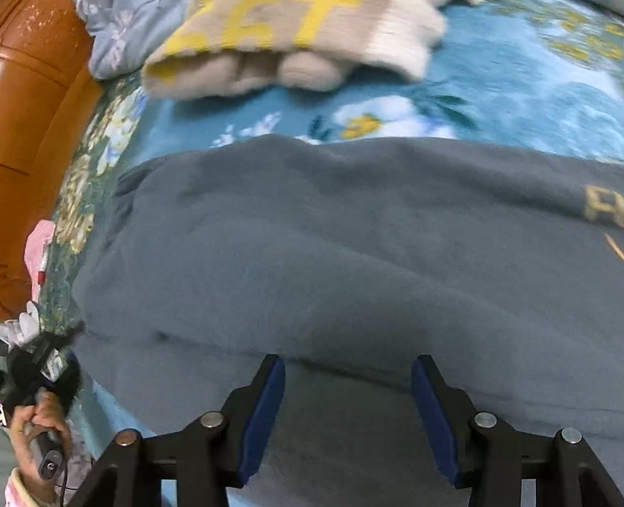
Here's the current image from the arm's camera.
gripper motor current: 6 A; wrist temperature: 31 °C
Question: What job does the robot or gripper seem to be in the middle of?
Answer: It seems to be handling or folding laundry laid out on a bed.

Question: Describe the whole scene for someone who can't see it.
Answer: A large piece of dark grey fabric is spread over a blue flowered bedcover, with two black gripper jaws with blue pads reaching in from the bottom. Behind it are a beige and yellow fuzzy item and a pale blue patterned cloth, and a shiny orange-brown surface is at the upper left. At the lower left, a person's hand holds a black device.

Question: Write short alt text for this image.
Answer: Gripper jaws over grey fabric on a flowered bed

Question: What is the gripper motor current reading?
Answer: 6 A

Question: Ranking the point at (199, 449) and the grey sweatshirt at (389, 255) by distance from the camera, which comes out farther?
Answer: The grey sweatshirt at (389, 255) is the more distant one.

